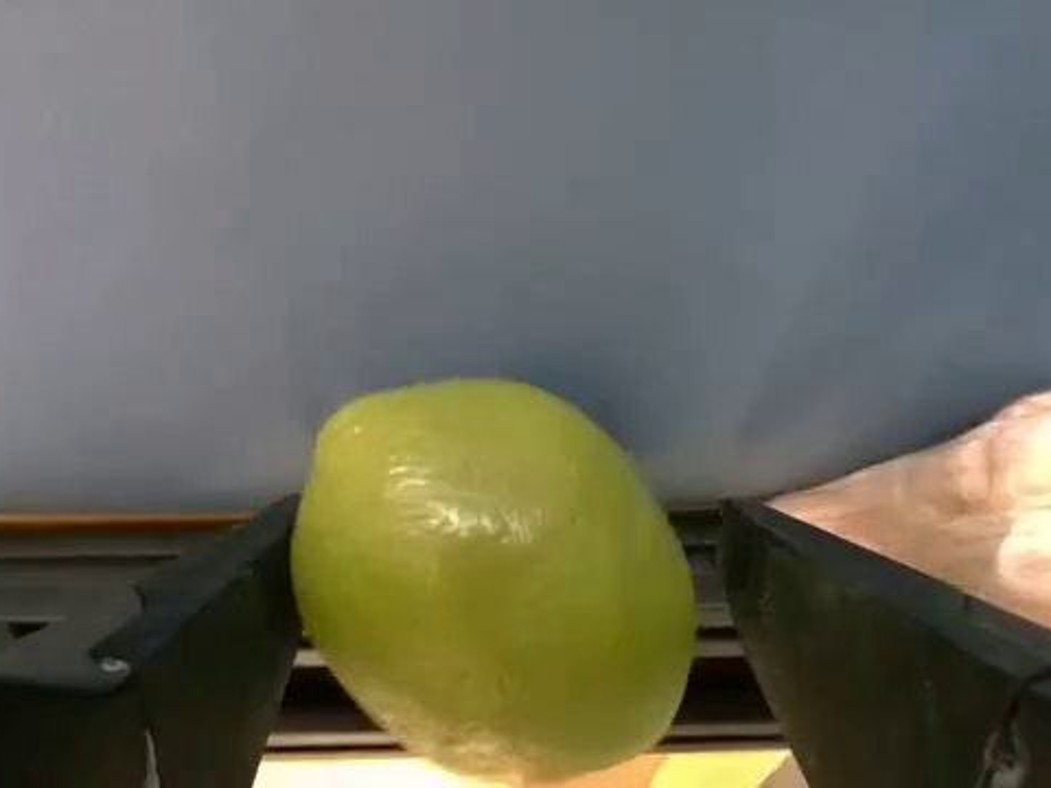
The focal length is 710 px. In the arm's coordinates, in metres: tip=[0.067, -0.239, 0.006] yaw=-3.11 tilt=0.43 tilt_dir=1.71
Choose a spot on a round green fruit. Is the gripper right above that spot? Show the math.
Round green fruit: at (491, 581)
Where the gripper would land: (496, 527)
Offset right in the picture ≈ -0.003 m
Offset up in the picture ≈ 0.018 m, after correcting for the viewing angle (in raw pixels, the point is below the landing spot)
Picture right, in the arm's axes = (cos(yaw), sin(yaw)) = (cos(-3.11), sin(-3.11)) = (-1.000, -0.032)
Picture up, in the arm's axes = (-sin(yaw), cos(yaw)) = (0.032, -1.000)
Move = offset right * picture right + offset up * picture up = -0.003 * (-1.000, -0.032) + 0.018 * (0.032, -1.000) = (0.004, -0.018) m
New position = tip + move = (0.067, -0.239) + (0.004, -0.018) = (0.071, -0.257) m
Length of the move = sqrt(0.004^2 + (-0.018)^2) = 0.018 m
Lined up (within 0.02 m)? 0.018 < 0.02, so yes
